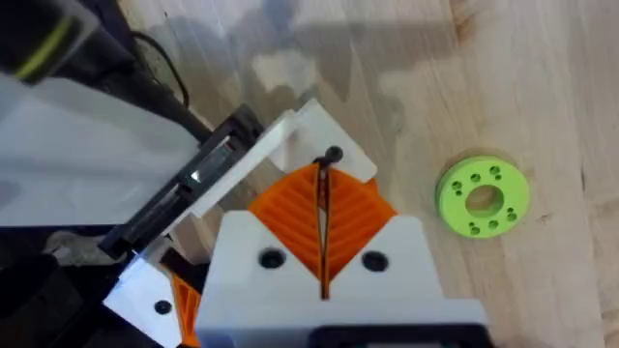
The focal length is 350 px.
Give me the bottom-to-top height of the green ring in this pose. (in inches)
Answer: It stands 0.9 in high.
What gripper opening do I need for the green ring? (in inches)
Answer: It's about 3.6 in across.
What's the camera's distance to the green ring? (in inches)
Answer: The green ring sits about 14.4 in away.
